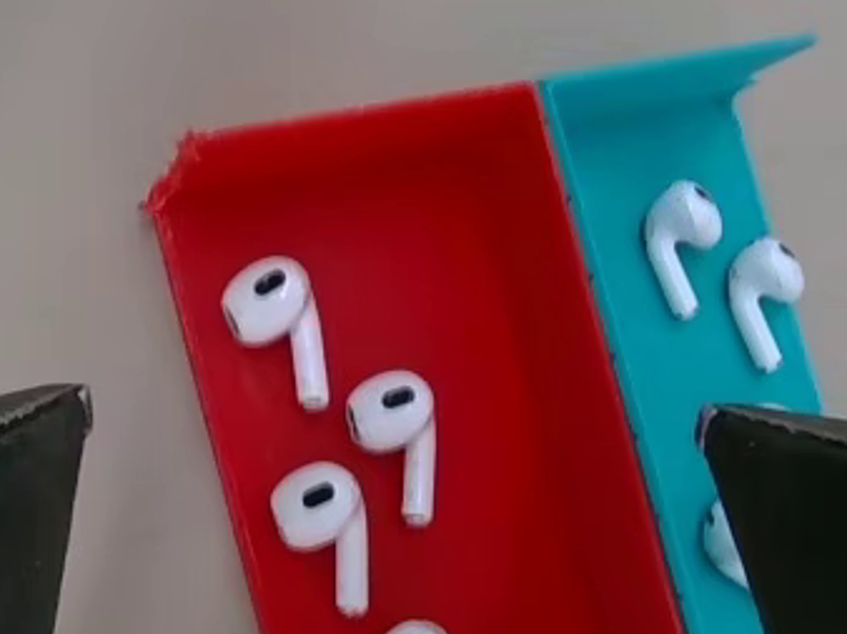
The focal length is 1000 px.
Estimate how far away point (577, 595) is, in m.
0.22
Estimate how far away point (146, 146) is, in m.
0.20
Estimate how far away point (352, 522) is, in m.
0.20
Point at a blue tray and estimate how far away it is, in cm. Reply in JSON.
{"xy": [647, 124], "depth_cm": 23.8}
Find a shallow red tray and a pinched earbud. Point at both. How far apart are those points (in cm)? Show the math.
Shallow red tray: pixel (424, 216), depth ≈ 21.6 cm
Pinched earbud: pixel (389, 404), depth ≈ 20.4 cm
Offset across the image ≈ 4.1 cm
Depth offset = 21.6 - 20.4 = 1.2 cm
Straight-line distance = sqrt(offset across the image^2 + depth offset^2) = sqrt(4.1^2 + 1.2^2) = 4.3 cm
